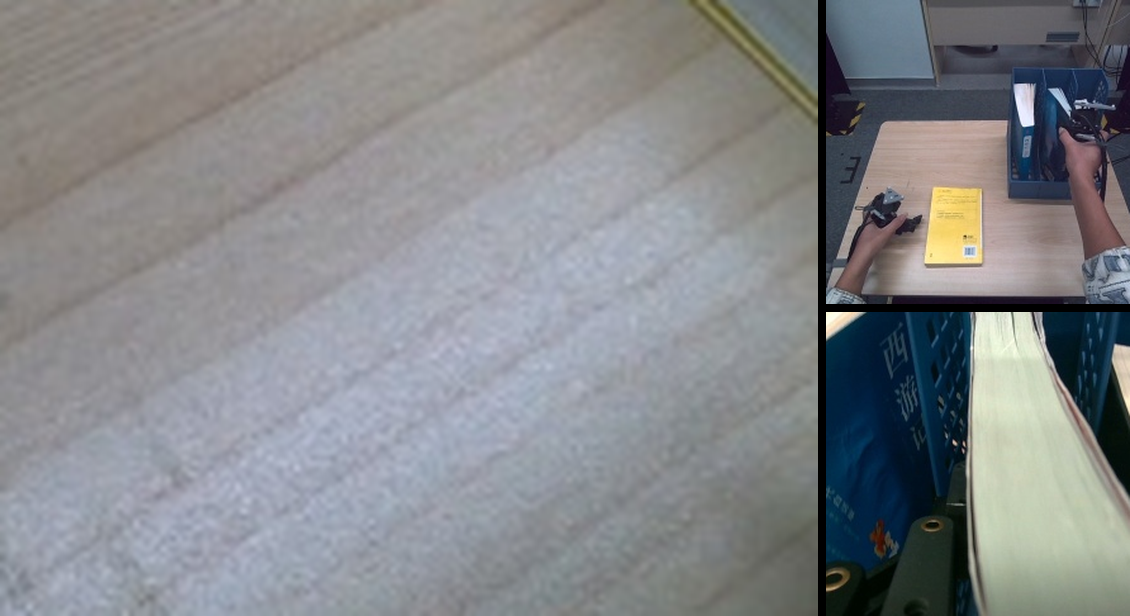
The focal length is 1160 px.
point (799, 292) depth (from camera) (cm):
11.9
point (345, 264) depth estimate (cm):
11.2
point (772, 544) depth estimate (cm):
10.8
